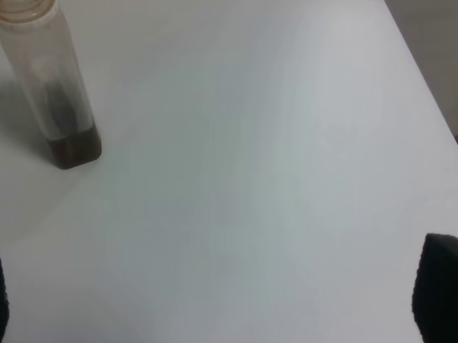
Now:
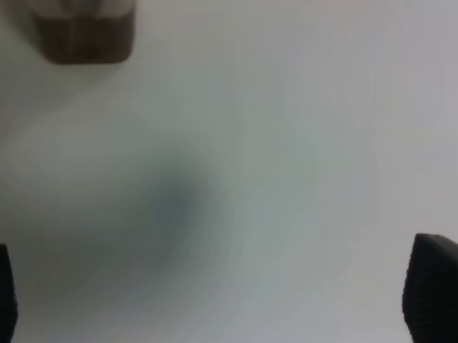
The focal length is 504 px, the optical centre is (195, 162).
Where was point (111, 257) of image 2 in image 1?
[111, 240]
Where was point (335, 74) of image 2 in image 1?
[205, 126]
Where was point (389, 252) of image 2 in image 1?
[254, 198]
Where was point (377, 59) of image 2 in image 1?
[226, 113]
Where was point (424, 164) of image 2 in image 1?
[264, 154]
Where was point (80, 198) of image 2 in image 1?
[88, 218]
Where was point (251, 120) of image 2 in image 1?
[167, 159]
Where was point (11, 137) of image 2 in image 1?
[47, 201]
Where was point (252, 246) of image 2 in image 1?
[181, 216]
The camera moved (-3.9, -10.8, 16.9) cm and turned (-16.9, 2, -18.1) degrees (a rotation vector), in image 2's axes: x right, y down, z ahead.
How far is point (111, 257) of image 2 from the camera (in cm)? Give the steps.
Same point in image 1: (111, 240)
Lens distortion: small
Without the rotation = (111, 240) rotated by (16.9, -2, 18.1) degrees = (96, 59)
Parallax in y = 59 - 257 = -198 px
Pixels from centre = 59 - 162 = -103 px
Depth = (focal length · move down - pixels from centre · move ahead) / parallax = (504 · (-10.8) - (-103) · 16.9) / (-198) = (-5443.2 - (-1740.7)) / (-198) = -3702.5 / (-198) = 18.7 cm
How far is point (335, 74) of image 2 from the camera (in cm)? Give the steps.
Same point in image 1: (205, 126)
Lens distortion: small
Without the rotation = (205, 126) rotated by (16.9, -2, 18.1) degrees = (224, -26)
Parallax in x = 224 - 335 = -111 px
Pixels from centre = 224 - 195 = 29 px
Depth = (focal length · move right - pixels from centre · move ahead) / parallax = (504 · (-3.9) - 29 · 16.9) / (-111) = (-1965.6 - 490.1) / (-111) = -2455.7 / (-111) = 22.1 cm
